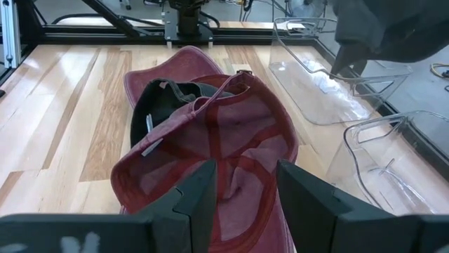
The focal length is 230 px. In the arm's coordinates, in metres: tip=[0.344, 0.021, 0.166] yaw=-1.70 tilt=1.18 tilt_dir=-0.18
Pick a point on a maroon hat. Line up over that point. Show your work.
Maroon hat: at (234, 129)
Spot straight below the gripper: below the picture
Gap right in the picture ≈ 0.014 m
Gap up in the picture ≈ 0.147 m
Picture right, in the arm's axes = (cos(yaw), sin(yaw)) = (cos(-1.70), sin(-1.70)) = (-0.129, -0.992)
Picture up, in the arm's axes = (-sin(yaw), cos(yaw)) = (0.992, -0.129)
Move = gap right × picture right + gap up × picture up = 0.014 × (-0.129, -0.992) + 0.147 × (0.992, -0.129) = (0.144, -0.033) m
Target = tip + move = (0.344, 0.021) + (0.144, -0.033) = (0.488, -0.012) m
Length of the move = √(0.144² + (-0.033)²) = 0.148 m
Lined up to begin with (within 0.02 m)? 0.148 ≥ 0.02, so no
